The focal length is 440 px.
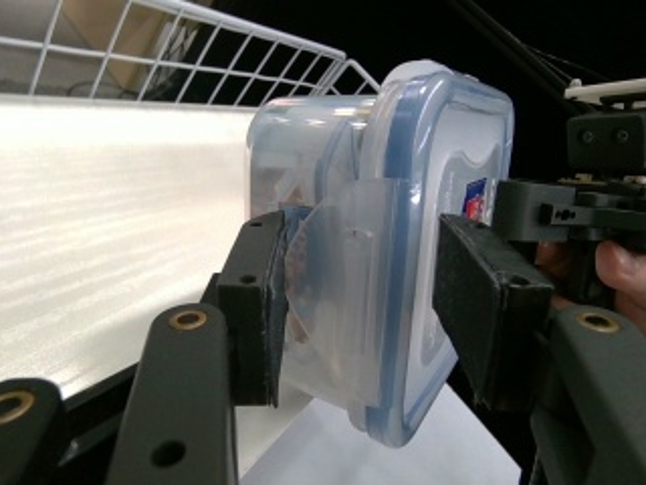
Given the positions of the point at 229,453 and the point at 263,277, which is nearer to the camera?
the point at 229,453

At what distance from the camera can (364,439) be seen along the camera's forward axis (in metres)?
0.427

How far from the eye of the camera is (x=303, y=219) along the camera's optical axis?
12.0 centimetres

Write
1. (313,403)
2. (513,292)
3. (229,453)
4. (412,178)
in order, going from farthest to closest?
1. (313,403)
2. (412,178)
3. (513,292)
4. (229,453)

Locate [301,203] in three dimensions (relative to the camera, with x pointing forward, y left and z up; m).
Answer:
(0.120, 0.006, 0.011)

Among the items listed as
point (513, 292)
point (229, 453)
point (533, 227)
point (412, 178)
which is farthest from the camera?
point (533, 227)

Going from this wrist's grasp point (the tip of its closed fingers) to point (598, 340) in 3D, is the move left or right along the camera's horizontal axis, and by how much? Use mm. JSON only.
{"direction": "right", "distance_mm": 32}

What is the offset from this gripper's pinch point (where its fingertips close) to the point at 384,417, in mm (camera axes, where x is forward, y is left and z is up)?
(6, -8, -45)

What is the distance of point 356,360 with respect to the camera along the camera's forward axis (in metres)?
0.114

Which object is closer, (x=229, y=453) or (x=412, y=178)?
(x=229, y=453)

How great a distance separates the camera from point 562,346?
67 mm

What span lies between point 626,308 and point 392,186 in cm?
19.4

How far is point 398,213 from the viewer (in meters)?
0.098

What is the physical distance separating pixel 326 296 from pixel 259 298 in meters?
0.041

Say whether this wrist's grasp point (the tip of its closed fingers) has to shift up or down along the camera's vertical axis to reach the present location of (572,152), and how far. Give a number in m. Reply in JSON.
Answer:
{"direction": "up", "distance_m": 0.054}

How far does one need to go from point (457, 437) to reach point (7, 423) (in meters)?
0.540

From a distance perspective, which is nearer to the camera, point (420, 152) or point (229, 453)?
point (229, 453)

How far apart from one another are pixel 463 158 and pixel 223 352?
0.328 feet

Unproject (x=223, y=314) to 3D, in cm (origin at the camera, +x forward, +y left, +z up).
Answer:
(7.6, 1.7, -1.2)

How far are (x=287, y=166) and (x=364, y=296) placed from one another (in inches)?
1.70

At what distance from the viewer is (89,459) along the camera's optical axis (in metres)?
0.062

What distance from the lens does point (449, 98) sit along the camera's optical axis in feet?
0.346

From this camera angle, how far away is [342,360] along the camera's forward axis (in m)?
0.120

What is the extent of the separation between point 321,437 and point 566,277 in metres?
0.264

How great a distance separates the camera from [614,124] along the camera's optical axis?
229 mm

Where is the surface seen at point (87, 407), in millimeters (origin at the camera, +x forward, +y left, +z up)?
(66, 36, -25)

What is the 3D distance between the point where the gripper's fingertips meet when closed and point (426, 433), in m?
0.443
